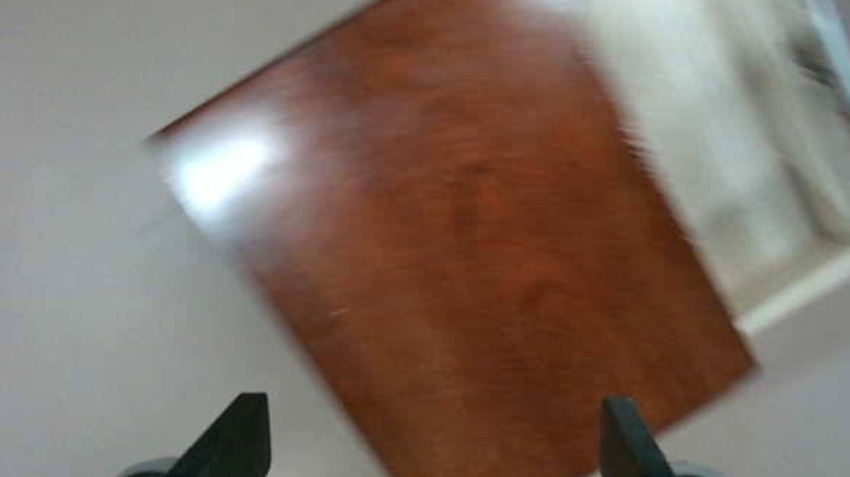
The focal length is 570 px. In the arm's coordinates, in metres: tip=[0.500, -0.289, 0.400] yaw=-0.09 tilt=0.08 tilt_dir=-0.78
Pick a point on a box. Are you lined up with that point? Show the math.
Box: pixel (466, 293)
Going straight down, the gripper lands at: (435, 267)
Error right in the picture: about 0.020 m
Error up in the picture: about -0.017 m
Picture right, in the arm's axes = (cos(yaw), sin(yaw)) = (cos(-0.09), sin(-0.09)) = (0.996, -0.090)
Picture up, in the arm's axes = (-sin(yaw), cos(yaw)) = (0.090, 0.996)
Move = error right * picture right + error up * picture up = 0.020 * (0.996, -0.090) + (-0.017) * (0.090, 0.996) = (0.018, -0.019) m
New position = tip + move = (0.500, -0.289) + (0.018, -0.019) = (0.518, -0.308) m
Distance to move = sqrt(0.018^2 + (-0.019)^2) = 0.026 m
Lined up (within 0.02 m)? 0.026 >= 0.02, so no
